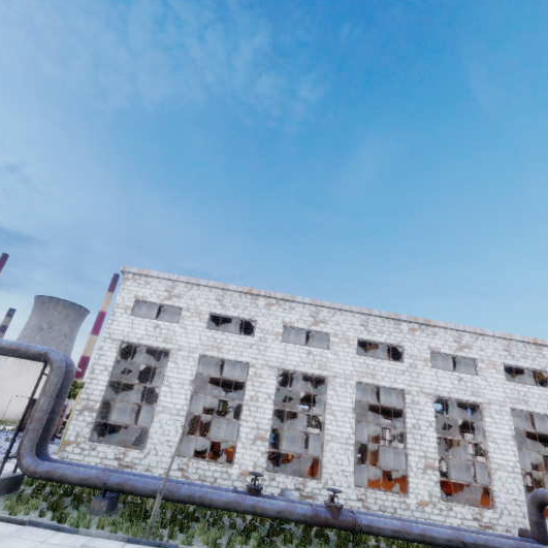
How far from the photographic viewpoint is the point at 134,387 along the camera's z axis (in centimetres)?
2505

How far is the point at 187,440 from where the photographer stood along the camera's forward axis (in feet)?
94.5

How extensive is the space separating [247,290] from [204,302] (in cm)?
268

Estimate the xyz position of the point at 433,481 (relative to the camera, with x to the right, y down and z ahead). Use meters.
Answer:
(8.16, 10.75, 17.49)

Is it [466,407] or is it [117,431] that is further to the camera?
[466,407]

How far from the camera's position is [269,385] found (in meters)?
18.4

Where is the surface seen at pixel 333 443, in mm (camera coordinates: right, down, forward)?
(3086, 8969, 17582)

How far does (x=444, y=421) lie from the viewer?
35875 millimetres

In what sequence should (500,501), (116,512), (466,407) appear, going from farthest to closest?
(466,407)
(500,501)
(116,512)

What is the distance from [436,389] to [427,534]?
8323 mm

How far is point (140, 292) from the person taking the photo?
64.3ft

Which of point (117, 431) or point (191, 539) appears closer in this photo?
point (191, 539)

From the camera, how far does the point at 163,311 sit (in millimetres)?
27065

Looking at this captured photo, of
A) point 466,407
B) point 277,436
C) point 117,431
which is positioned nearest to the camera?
point 117,431

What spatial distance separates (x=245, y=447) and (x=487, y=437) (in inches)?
525

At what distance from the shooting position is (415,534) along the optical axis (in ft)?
41.3

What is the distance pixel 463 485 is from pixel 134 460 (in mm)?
19394

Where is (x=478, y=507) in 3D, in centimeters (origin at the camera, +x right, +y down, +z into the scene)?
(1033, 1194, 1743)

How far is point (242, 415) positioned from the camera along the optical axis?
17.5 m

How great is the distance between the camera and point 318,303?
67.3 feet

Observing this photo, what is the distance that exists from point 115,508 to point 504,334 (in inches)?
900

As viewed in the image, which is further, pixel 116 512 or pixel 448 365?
pixel 448 365

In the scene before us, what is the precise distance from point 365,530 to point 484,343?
1400cm
